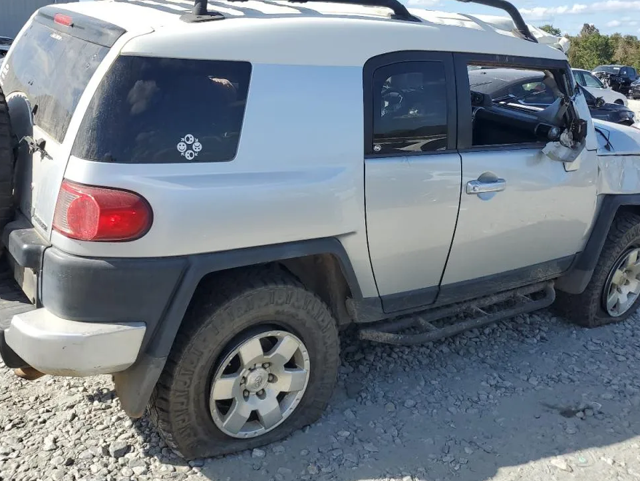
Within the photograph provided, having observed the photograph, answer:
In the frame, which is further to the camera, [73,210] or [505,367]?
[505,367]

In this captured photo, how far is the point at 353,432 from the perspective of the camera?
319 cm

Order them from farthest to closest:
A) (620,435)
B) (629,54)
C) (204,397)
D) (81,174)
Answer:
(629,54) > (620,435) > (204,397) > (81,174)

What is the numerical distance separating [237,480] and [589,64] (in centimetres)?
5092

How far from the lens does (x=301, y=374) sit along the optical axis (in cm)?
299

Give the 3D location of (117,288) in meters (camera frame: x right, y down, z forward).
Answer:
(-0.78, 0.18, 2.37)

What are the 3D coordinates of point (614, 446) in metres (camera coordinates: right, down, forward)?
(1.49, 1.04, 3.26)

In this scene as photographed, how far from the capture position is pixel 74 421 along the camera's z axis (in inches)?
120

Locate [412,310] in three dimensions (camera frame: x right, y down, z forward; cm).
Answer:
(50, 38, 342)

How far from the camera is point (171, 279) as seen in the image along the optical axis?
2.44 m

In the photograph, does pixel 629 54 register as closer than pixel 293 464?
No

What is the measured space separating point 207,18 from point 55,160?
2.82ft

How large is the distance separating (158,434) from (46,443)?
1.66ft

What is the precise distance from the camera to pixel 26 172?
274 centimetres

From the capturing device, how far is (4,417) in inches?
119

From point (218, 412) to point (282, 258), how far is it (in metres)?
0.77

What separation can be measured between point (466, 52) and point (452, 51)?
0.41 feet

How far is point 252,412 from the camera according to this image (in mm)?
2978

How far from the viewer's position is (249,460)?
9.61ft

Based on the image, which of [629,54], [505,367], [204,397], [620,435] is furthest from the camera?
[629,54]

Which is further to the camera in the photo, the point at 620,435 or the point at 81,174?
the point at 620,435

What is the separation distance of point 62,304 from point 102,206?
422mm

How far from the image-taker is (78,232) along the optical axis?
234cm
